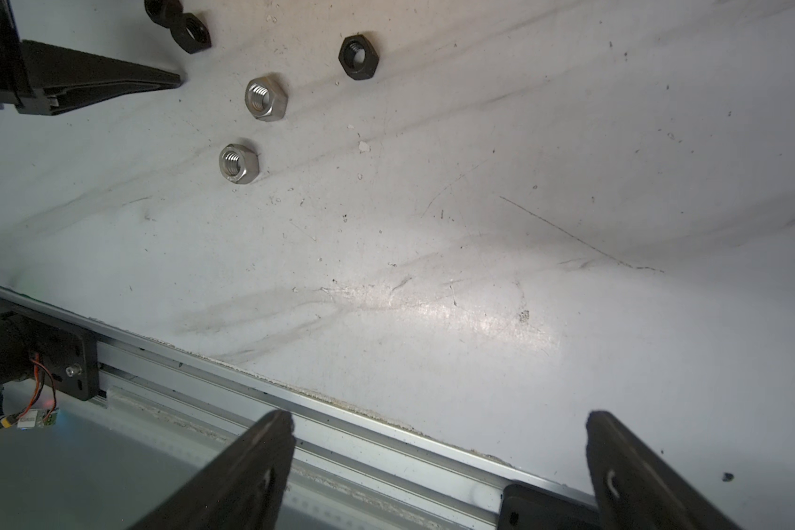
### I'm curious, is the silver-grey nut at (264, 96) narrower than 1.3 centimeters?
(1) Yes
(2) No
2

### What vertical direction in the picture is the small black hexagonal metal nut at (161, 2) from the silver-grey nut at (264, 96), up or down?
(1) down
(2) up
2

